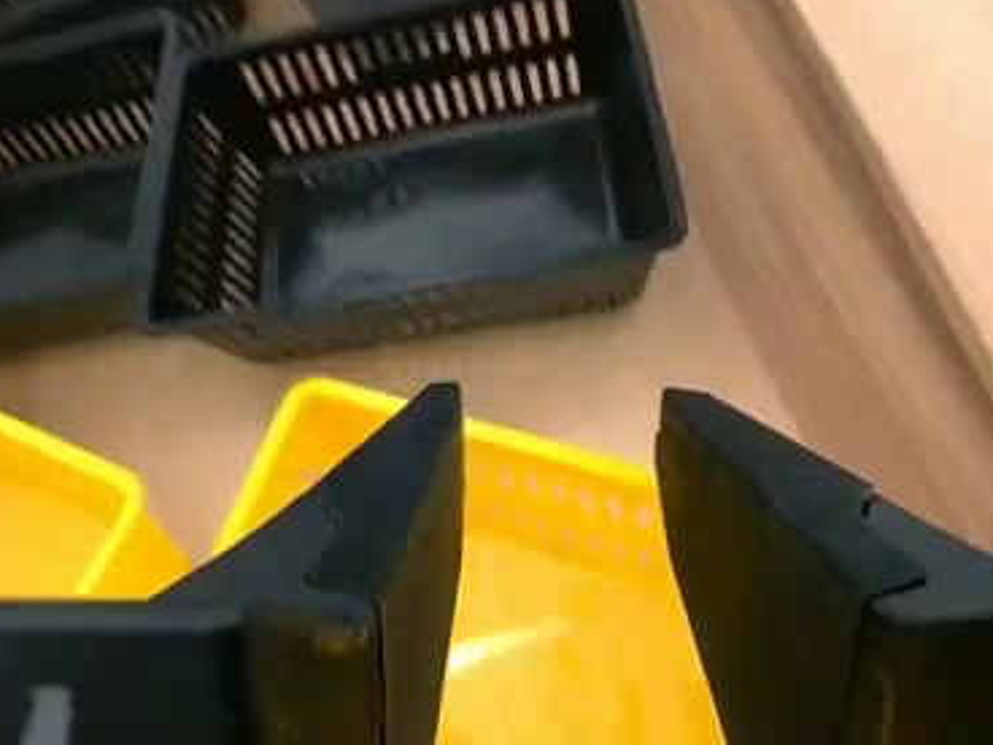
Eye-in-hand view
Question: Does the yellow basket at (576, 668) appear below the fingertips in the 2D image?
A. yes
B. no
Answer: A. yes

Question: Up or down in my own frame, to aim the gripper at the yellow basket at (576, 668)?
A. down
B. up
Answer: A. down

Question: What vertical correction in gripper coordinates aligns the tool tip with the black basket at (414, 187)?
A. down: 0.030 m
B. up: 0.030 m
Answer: A. down: 0.030 m

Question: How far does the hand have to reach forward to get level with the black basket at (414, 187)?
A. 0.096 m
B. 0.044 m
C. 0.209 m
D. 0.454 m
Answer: C. 0.209 m

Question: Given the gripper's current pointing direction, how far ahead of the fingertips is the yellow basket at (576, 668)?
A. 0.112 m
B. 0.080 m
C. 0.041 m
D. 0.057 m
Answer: B. 0.080 m

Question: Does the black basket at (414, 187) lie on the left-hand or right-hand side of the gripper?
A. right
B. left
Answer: B. left

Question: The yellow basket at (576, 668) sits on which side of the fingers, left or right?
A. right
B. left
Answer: A. right

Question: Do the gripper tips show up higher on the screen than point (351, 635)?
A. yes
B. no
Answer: A. yes

